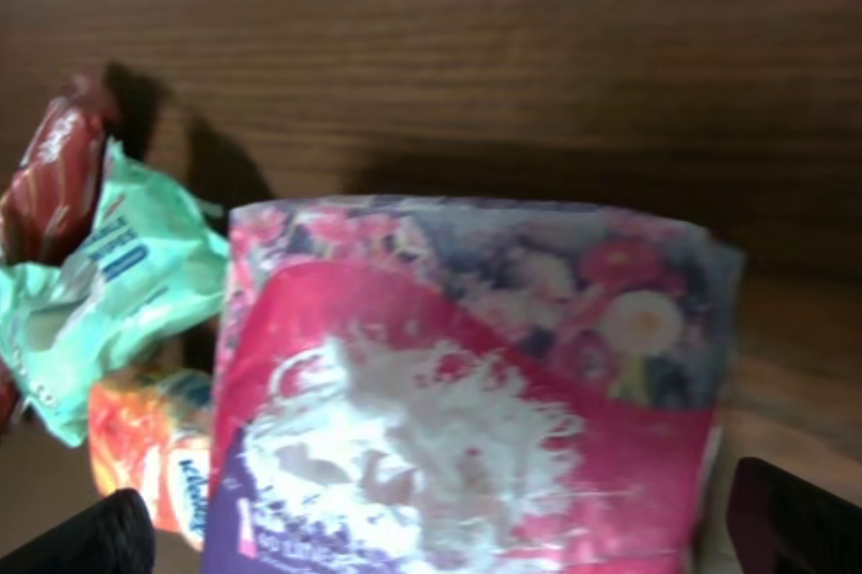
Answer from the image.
**Is the teal packet near [70, 318] sitting left or right of the fingertips?
A) left
B) right**
A)

**Along the approach vector, what's the offset from the TCP to the teal packet near [70, 318]?
A) 6.8 inches
B) 4.5 inches**
B)

